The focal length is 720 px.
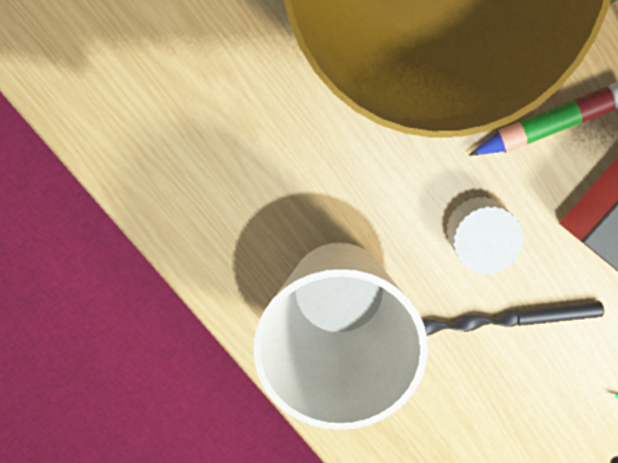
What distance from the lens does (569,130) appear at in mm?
379

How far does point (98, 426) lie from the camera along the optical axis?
4.597ft

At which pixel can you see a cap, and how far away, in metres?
(484, 236), 0.369 metres

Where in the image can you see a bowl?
[447, 3]

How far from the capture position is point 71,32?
1.234ft

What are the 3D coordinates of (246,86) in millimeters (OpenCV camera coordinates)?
(-32, -76, 380)

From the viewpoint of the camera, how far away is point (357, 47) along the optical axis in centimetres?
35.9

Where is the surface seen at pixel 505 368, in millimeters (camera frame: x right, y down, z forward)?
(116, 81, 415)

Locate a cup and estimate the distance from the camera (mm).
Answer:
(340, 341), 399 mm

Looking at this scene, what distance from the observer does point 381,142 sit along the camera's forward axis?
1.261ft

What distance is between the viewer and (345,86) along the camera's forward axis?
337mm

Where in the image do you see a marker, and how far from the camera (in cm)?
[556, 119], 36.6 cm

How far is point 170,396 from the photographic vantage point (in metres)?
1.380

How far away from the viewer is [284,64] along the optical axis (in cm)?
37.6
